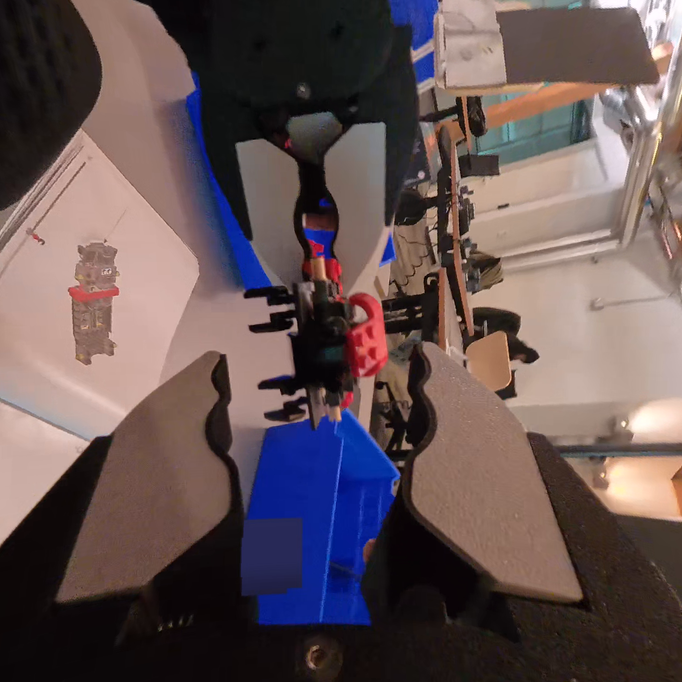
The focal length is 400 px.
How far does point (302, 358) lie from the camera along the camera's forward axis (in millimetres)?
130

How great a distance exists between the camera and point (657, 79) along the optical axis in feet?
3.12

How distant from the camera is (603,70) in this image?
0.96 metres

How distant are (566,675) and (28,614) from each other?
0.07 meters

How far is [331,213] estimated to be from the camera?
8.83 inches

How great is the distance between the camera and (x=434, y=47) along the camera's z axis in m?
1.07

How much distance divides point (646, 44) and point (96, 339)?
1.29 meters

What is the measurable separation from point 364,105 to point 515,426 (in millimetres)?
146

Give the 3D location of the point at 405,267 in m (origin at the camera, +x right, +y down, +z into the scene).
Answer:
(0.729, -0.777, 4.682)

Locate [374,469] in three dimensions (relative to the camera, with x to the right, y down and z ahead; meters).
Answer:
(0.047, 0.181, 0.537)

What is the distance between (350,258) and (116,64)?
0.28 m

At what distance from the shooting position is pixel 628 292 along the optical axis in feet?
17.02

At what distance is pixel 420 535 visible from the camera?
2.63 inches

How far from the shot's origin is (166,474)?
76mm

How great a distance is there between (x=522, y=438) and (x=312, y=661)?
0.06m

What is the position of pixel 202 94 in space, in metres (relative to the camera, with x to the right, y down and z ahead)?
(-0.059, -0.101, 0.179)

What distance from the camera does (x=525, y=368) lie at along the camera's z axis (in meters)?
5.08
